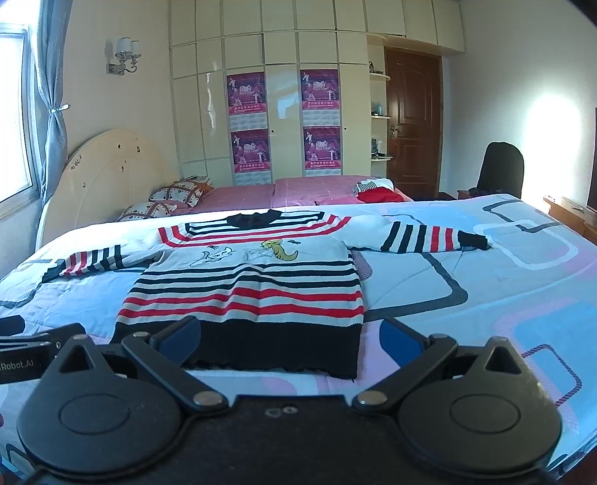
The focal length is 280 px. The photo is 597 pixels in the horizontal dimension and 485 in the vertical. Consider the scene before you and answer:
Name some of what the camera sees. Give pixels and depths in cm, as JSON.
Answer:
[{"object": "brown door", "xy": [410, 123], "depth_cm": 319.0}, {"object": "dark chair", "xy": [500, 168], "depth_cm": 216.5}, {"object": "small striped sweater", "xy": [254, 291], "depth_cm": 44.6}]

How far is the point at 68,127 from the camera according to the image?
106.7 centimetres

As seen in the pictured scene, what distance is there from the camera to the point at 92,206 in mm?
1297

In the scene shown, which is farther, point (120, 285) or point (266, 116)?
point (266, 116)

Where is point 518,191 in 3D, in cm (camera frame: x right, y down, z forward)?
(225.2, -65.4, 204.7)

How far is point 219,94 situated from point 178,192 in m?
1.293

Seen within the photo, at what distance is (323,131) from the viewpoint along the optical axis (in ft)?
9.029

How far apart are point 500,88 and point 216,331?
3.391 meters

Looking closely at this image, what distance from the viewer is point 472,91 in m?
2.418

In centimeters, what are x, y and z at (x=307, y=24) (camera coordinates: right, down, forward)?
(15.9, -242.2, 215.0)

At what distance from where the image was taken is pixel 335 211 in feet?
2.645

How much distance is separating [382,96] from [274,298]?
3449 millimetres

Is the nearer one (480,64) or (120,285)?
(120,285)

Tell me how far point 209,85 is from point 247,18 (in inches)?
33.77

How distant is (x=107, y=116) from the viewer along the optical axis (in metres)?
1.442

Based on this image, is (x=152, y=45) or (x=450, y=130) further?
(x=450, y=130)

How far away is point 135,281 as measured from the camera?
48.8 centimetres

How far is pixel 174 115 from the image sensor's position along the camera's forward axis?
255.4cm
